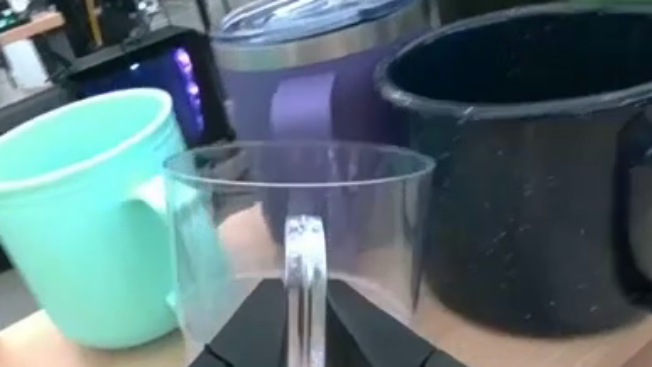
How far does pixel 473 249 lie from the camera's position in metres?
0.185

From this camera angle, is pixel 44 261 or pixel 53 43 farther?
pixel 53 43

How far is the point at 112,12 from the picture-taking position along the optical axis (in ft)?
8.197

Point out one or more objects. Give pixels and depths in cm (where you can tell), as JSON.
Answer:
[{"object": "cyan mug", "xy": [83, 208], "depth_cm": 17.2}, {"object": "clear cup", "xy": [267, 225]}, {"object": "black mug", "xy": [537, 158], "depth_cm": 15.7}]

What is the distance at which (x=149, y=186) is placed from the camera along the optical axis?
177 mm

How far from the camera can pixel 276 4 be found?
272 millimetres

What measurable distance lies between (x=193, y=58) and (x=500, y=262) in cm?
215.1

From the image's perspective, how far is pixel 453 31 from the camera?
0.222 m

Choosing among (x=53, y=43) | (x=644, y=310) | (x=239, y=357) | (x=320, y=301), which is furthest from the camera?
(x=53, y=43)

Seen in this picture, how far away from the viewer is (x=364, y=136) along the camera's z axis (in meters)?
0.211

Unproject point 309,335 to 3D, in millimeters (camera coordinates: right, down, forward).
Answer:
(-3, 27, 97)

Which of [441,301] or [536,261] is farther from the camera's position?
[441,301]

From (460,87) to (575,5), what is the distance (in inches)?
1.88

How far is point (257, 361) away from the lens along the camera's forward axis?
0.070 meters

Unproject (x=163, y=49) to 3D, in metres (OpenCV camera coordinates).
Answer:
(-0.643, -0.524, 2.111)

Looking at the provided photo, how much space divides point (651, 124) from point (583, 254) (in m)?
0.043

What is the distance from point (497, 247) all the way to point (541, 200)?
0.022m

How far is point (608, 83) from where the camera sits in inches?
8.06
